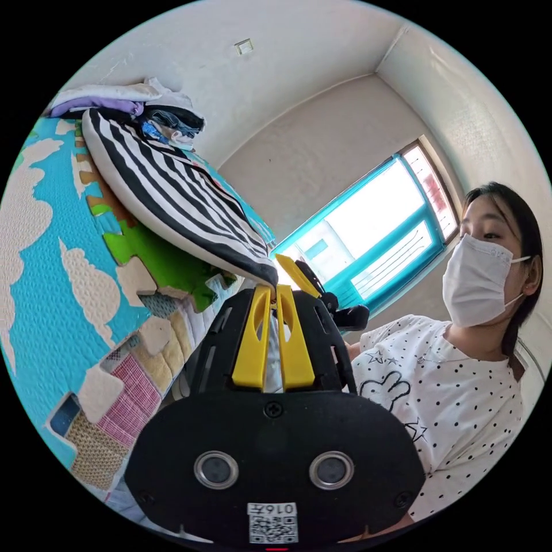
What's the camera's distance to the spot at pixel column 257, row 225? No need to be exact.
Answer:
approx. 0.7 meters
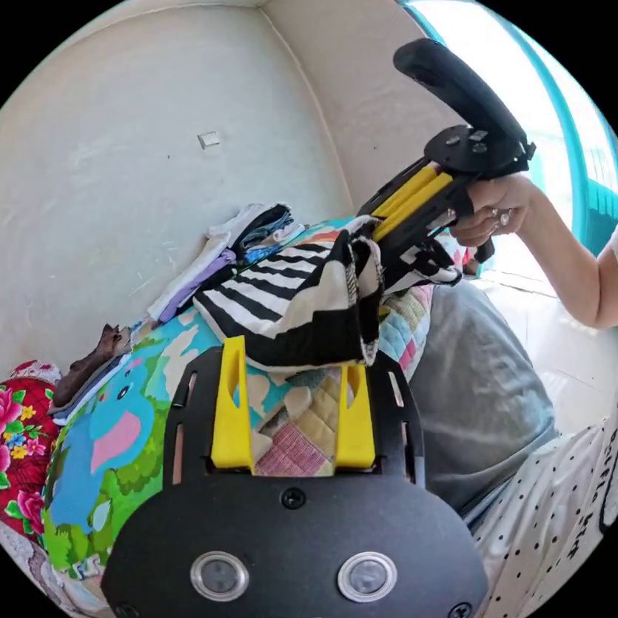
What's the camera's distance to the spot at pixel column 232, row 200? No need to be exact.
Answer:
approx. 1.2 meters
